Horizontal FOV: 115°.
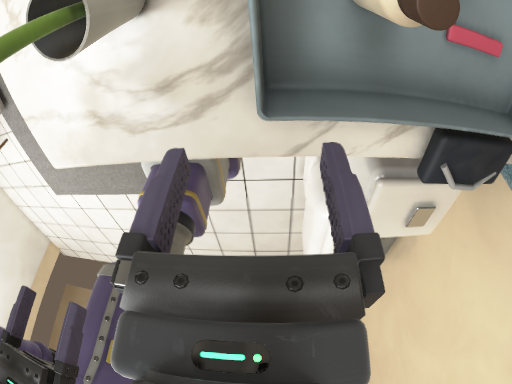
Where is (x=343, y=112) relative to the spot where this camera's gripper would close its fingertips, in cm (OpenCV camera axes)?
(6.3, -3.8, 3.7)

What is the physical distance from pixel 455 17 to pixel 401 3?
2.6 centimetres

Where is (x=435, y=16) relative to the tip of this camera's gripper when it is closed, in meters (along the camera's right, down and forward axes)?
(0.076, -0.055, -0.060)

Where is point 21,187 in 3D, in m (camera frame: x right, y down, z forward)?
(-2.271, -0.044, 1.729)

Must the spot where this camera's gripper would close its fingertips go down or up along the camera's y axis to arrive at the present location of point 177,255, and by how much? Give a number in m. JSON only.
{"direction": "down", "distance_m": 0.037}

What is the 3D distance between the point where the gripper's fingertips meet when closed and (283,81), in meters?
0.097

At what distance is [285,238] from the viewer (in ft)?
6.697

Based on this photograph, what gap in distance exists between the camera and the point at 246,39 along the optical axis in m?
0.169

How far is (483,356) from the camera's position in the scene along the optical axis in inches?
18.07

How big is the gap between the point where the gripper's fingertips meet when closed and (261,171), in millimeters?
1366

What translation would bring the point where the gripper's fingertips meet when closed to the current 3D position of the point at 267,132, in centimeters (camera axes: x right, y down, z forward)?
(1.2, -3.8, 10.6)

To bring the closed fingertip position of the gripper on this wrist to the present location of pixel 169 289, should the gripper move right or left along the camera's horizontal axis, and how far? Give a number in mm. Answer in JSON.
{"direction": "left", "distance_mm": 23}

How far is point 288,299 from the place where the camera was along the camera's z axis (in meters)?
0.061

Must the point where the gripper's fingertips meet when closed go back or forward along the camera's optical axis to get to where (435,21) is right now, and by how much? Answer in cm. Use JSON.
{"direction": "back", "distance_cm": 5.8}

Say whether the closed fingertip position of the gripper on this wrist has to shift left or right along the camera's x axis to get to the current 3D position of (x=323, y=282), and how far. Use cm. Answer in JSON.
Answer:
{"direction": "right", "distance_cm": 2.0}

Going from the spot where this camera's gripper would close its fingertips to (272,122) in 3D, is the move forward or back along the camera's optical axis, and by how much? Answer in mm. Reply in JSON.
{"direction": "forward", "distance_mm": 97}

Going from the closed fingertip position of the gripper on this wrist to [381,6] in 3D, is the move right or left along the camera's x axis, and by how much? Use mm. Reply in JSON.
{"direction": "right", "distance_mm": 64}

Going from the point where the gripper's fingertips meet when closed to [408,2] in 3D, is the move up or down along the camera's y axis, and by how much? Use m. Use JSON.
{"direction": "up", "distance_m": 0.062}

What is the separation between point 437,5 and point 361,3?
7.0 centimetres
